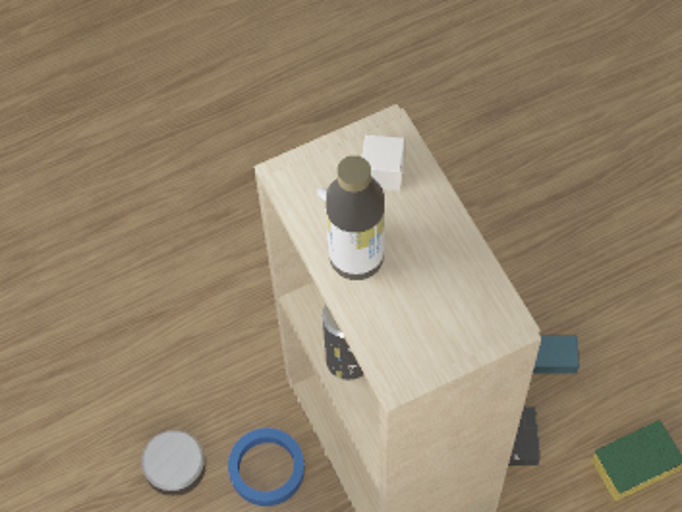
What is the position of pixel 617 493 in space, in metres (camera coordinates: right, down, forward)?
(0.361, 0.311, 1.859)

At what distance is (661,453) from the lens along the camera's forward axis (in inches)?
73.62

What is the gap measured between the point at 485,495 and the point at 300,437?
29.5 cm

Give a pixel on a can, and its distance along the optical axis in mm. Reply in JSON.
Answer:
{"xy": [172, 462], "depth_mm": 1883}

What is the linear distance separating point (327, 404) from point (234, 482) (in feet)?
0.547

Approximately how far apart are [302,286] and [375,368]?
0.376 metres

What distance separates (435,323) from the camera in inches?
53.28

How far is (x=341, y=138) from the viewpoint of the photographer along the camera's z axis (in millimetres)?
1448

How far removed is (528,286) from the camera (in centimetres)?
202.6

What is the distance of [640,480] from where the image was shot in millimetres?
1854

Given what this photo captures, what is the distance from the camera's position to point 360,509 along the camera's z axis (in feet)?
6.136

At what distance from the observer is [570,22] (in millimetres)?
2229

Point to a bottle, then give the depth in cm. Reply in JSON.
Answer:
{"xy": [356, 221], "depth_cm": 126.8}

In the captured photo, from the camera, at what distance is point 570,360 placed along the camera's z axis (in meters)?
1.941

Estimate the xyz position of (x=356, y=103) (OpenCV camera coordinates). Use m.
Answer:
(0.024, -0.236, 2.171)
